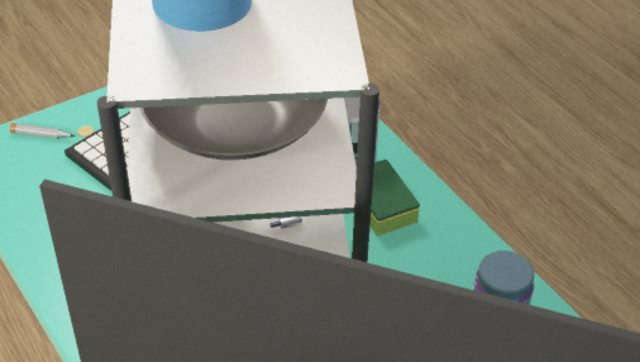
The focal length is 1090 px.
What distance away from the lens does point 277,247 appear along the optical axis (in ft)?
2.643

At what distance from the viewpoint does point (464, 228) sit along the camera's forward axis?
53.90 inches

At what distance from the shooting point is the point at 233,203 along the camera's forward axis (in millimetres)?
995

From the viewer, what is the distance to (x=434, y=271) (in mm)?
1318

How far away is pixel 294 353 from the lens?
0.891m

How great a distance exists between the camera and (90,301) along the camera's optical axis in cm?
93.5

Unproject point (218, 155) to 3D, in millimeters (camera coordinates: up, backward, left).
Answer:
(23, -983, 91)

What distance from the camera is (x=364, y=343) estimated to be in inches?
33.51

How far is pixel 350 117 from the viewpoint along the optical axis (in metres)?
1.350

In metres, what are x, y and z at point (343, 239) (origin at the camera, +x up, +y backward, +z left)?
(-0.062, -1.154, -0.025)

